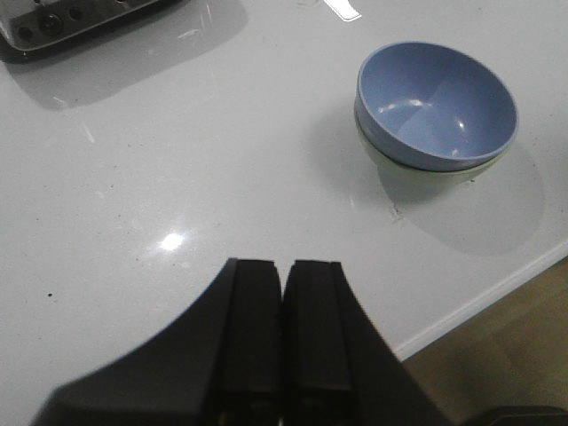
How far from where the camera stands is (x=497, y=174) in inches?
15.73

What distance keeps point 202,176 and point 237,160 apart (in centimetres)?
3.8

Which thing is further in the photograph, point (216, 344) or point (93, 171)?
point (93, 171)

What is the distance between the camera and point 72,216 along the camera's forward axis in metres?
0.417

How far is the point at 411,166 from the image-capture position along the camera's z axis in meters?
0.345

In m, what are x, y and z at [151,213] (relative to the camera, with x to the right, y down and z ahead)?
(-0.126, 0.019, 0.411)

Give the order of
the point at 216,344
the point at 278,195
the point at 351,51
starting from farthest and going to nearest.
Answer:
the point at 351,51 > the point at 278,195 > the point at 216,344

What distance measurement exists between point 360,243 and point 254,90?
21.3cm

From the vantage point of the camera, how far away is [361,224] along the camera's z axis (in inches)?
15.12

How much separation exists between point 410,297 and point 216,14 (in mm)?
418

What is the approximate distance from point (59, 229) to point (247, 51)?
282 millimetres

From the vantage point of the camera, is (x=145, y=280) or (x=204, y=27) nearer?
(x=145, y=280)

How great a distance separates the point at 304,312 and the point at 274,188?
0.323 meters

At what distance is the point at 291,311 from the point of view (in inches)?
3.80

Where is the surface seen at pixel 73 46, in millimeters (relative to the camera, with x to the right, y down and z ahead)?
(-255, -177, 529)

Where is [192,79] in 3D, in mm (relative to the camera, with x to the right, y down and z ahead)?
(-106, -130, 499)

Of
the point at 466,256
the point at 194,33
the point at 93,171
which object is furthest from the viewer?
the point at 194,33

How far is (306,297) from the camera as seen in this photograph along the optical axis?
0.317 ft

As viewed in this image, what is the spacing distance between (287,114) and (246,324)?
38.8 cm

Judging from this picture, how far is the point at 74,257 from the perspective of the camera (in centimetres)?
39.3

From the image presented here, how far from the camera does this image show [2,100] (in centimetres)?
51.1

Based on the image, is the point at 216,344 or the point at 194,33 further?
the point at 194,33

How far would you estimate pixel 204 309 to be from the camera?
3.48 inches
